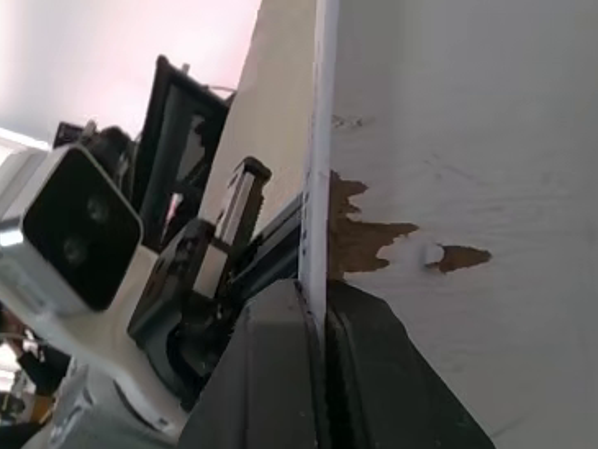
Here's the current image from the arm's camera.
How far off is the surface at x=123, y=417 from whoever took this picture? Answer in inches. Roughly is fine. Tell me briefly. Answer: From where the picture was taken, the surface at x=123, y=417 is about 9 inches away.
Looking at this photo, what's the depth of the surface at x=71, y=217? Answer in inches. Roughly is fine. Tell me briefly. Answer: Relative to the camera, the surface at x=71, y=217 sits at a depth of 7 inches.
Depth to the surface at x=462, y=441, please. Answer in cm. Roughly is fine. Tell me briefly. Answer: The surface at x=462, y=441 lies at roughly 7 centimetres from the camera.
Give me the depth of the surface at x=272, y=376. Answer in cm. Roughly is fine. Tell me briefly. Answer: The surface at x=272, y=376 lies at roughly 7 centimetres from the camera.
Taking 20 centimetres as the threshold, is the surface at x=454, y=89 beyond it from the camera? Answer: No.
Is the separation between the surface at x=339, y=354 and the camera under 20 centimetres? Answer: Yes.
